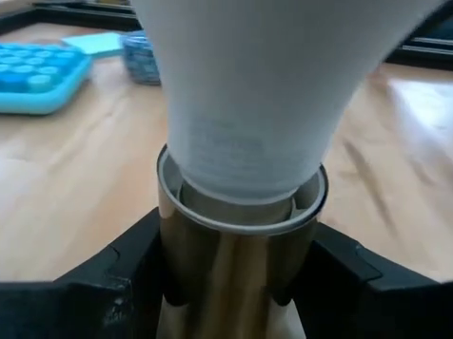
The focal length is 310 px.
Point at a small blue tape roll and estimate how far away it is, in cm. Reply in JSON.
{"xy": [138, 57], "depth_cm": 27.4}
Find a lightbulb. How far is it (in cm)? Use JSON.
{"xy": [265, 59], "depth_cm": 4.3}
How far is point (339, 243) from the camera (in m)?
0.076
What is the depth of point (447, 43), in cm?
40.9
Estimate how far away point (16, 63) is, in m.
0.247
